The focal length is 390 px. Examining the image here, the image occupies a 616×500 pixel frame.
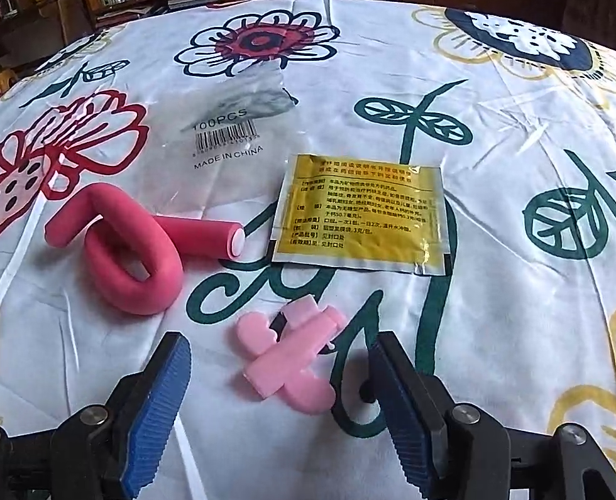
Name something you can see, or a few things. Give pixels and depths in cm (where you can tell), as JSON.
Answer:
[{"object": "clear plastic bag", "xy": [227, 135]}, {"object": "yellow sachet", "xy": [361, 213], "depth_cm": 15.9}, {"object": "bent pink foam roller", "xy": [136, 249], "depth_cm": 13.9}]

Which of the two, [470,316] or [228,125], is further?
[228,125]

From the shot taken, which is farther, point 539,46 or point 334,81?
point 539,46

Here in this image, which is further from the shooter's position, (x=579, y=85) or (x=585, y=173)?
(x=579, y=85)

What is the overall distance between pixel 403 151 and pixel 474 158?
37 mm

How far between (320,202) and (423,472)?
11.7 centimetres

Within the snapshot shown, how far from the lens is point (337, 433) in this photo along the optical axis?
11.0 centimetres

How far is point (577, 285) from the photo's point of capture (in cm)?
13.3

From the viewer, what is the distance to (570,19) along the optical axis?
3.869 feet

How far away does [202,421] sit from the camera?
0.115 meters

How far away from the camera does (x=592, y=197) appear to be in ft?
0.526

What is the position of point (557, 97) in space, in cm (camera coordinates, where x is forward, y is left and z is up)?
(22.0, -18.2, 10.7)

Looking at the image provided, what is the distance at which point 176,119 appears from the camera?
0.743 ft

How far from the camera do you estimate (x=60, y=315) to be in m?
0.143

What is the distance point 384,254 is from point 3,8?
2.858 meters

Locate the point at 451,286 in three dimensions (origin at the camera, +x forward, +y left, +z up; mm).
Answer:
(139, -54, -14)

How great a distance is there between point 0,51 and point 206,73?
118.55 inches

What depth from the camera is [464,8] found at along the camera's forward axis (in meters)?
1.451
